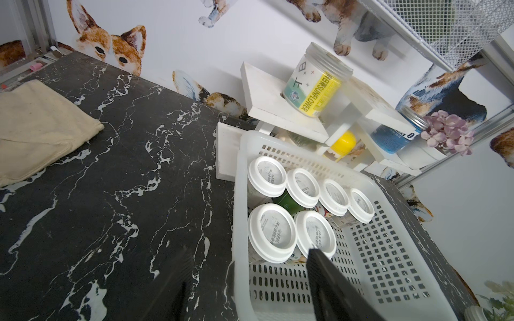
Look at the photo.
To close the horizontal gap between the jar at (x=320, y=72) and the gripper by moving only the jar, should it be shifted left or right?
left
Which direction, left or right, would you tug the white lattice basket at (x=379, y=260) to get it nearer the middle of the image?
left
